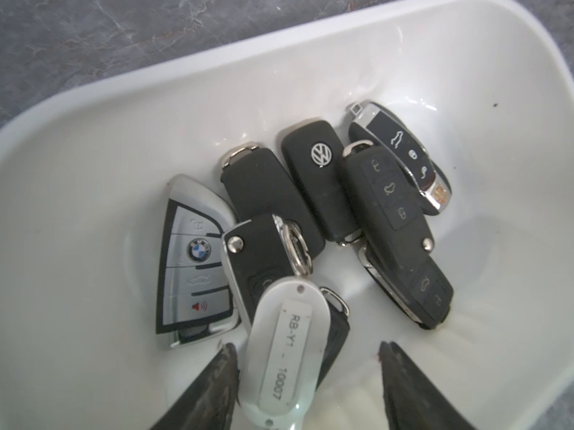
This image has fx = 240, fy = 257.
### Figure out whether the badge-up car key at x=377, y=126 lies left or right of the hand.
right

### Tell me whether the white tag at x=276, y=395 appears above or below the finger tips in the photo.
below

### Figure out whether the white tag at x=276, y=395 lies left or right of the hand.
left

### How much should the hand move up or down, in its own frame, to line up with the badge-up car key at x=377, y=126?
0.068 metres up

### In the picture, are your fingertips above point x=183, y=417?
yes

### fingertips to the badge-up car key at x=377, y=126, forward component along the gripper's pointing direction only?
0.090 metres

